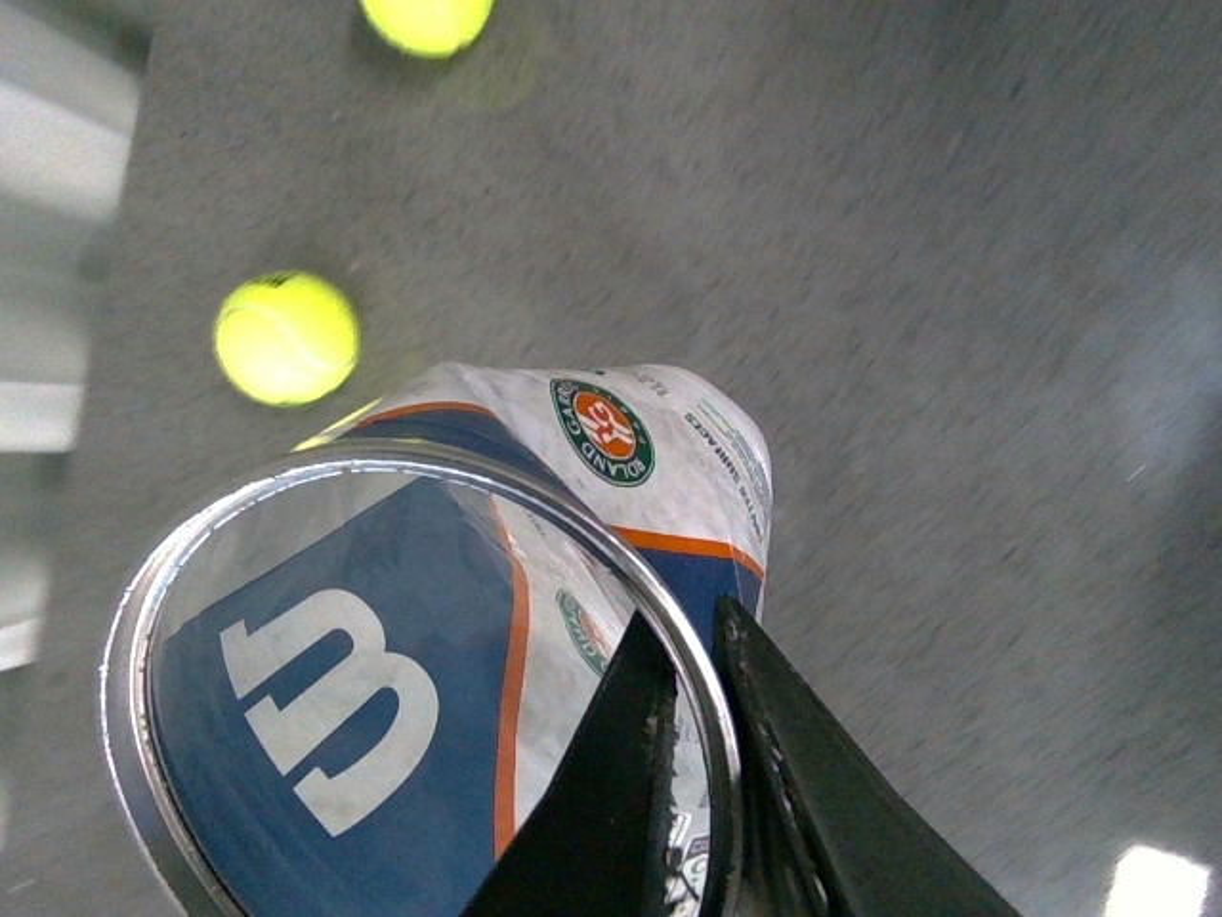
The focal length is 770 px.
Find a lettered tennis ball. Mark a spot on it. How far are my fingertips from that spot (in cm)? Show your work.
Where the fingertips would meet: at (676, 630), depth ≈ 10.2 cm
Lettered tennis ball: at (287, 335), depth ≈ 37.2 cm
Ahead = object depth - fingertip depth = 37.2 - 10.2 = 27.0 cm
Right of the fingertips ≈ -16.7 cm
Down from the fingertips ≈ -8.7 cm
Straight-line distance = sqrt(ahead^2 + right^2 + down^2) = sqrt(27.0^2 + (-16.7)^2 + (-8.7)^2) = 32.9 cm
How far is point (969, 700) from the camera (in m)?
0.349
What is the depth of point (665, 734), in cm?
7.4
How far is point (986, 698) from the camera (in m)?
0.348
